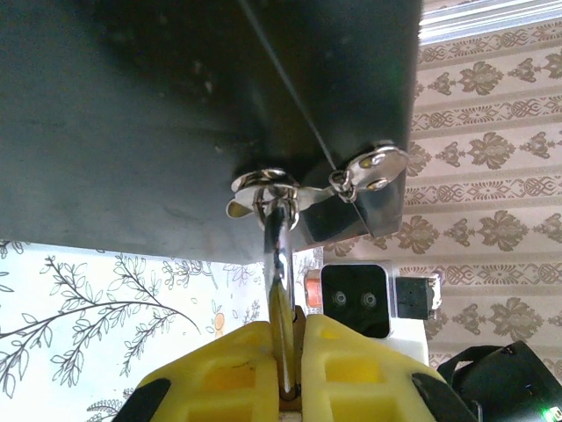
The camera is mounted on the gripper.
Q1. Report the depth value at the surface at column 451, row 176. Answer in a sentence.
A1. Measured from the camera, the surface at column 451, row 176 is 23.7 inches away.

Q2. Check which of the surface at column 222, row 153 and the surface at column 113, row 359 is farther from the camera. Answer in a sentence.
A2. Between the surface at column 222, row 153 and the surface at column 113, row 359, the object deeper in the scene is the surface at column 113, row 359.

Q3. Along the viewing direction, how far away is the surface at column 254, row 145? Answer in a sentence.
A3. The distance from the camera to the surface at column 254, row 145 is 2.5 inches.

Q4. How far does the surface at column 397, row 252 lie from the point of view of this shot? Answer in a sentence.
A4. The distance between the lens and the surface at column 397, row 252 is 23.8 inches.

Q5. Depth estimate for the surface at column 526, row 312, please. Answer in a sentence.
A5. The distance between the lens and the surface at column 526, row 312 is 20.8 inches.

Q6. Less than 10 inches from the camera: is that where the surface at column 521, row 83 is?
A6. no

